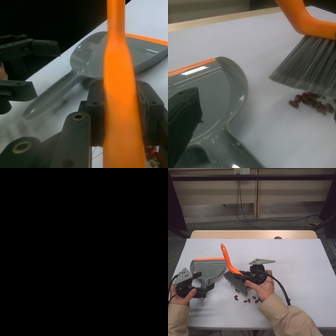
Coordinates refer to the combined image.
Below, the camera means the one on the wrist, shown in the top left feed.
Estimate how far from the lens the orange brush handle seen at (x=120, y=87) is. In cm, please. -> Approx. 8 centimeters
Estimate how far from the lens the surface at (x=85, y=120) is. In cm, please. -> Approx. 7 centimeters
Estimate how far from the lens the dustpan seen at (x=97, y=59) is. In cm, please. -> Approx. 31 centimeters
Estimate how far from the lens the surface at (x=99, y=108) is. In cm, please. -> Approx. 7 centimeters
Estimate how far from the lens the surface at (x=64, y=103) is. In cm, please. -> Approx. 27 centimeters
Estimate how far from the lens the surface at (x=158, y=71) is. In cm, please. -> Approx. 22 centimeters
